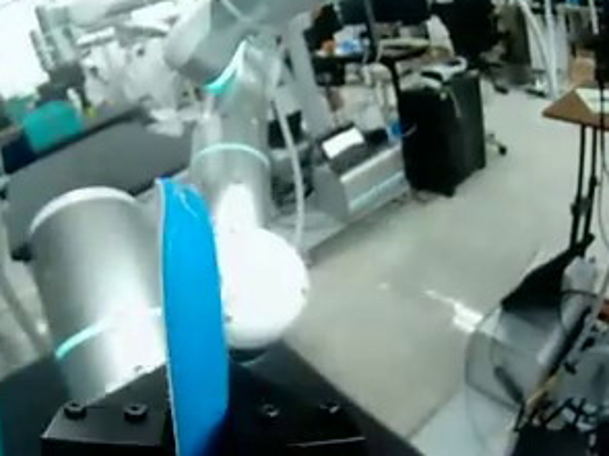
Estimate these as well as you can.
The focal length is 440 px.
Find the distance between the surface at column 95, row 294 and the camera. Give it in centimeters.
approximately 25.3 centimeters
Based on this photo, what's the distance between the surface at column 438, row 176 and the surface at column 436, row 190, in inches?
approximately 3.4 inches
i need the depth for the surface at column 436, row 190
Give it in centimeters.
approximately 226.0 centimeters
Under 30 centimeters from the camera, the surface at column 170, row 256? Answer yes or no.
yes
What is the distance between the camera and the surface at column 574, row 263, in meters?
approximately 1.095 meters
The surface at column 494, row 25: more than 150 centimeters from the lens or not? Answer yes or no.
yes
